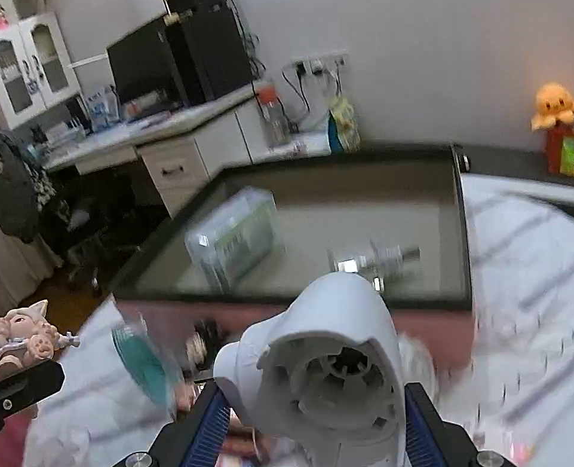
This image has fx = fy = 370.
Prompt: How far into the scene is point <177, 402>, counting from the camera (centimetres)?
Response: 18.9 cm from the camera.

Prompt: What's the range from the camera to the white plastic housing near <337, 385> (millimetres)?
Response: Roughly 109 mm.

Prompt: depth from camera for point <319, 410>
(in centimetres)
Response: Around 10.8 cm.

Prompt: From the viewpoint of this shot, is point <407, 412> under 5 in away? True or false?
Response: True.

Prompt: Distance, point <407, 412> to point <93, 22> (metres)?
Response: Roughly 2.438 m in a straight line.

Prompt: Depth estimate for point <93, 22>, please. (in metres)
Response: Roughly 1.726 m from the viewpoint.

